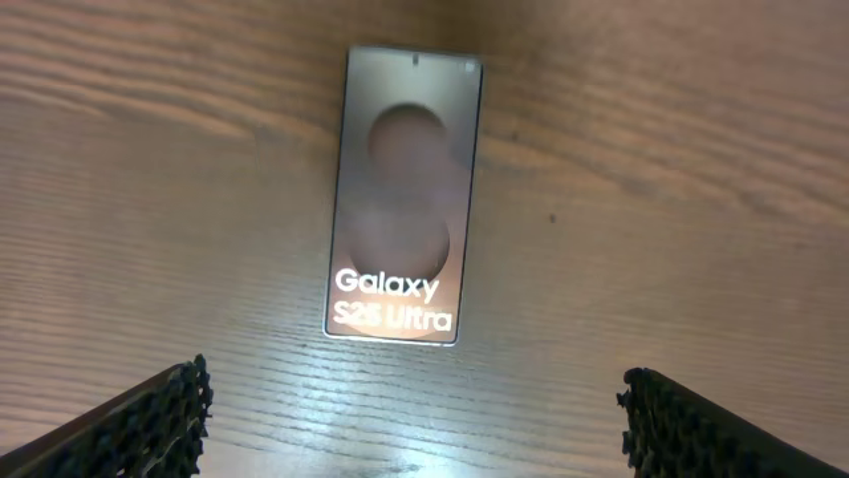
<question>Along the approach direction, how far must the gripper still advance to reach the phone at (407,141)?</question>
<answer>Roughly 6.8 in.</answer>
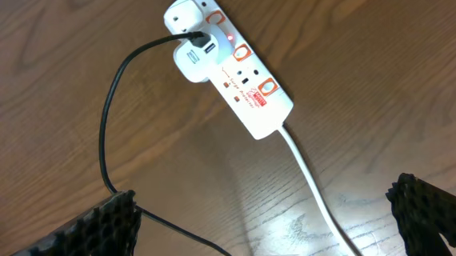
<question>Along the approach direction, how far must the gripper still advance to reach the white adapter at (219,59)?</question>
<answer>Roughly 8.8 in.</answer>
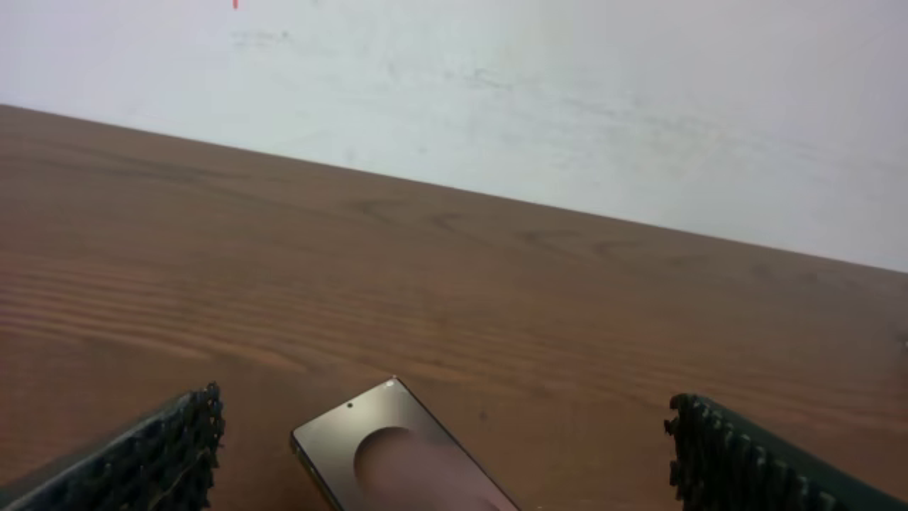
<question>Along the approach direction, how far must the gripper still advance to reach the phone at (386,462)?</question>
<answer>Roughly 4.2 in.</answer>
